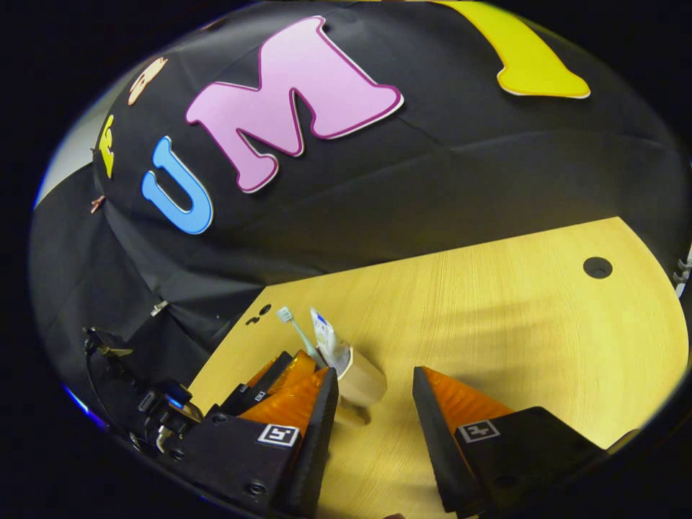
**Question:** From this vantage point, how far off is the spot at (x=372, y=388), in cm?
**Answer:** It's roughly 24.3cm from the lens.

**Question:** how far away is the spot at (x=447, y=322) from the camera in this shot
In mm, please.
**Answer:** I'd estimate 302mm.

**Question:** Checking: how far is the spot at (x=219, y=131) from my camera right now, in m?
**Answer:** Approximately 0.326m.

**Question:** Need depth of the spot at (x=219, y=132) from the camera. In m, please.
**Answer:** Approximately 0.327m.

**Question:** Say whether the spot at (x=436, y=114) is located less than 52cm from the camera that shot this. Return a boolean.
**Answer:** true

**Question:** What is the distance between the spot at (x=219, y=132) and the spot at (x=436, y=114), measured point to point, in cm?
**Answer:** ~37.5cm

